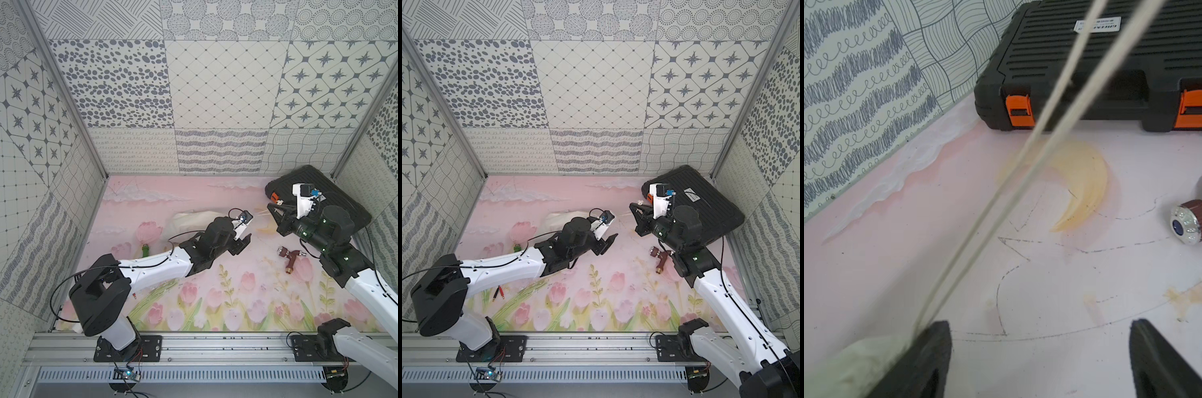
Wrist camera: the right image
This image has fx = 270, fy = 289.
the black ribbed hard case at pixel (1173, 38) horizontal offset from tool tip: 17.9 centimeters to the right.
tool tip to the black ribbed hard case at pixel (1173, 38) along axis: 34.1 centimeters.
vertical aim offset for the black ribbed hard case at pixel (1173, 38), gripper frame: 8.5 centimeters up.
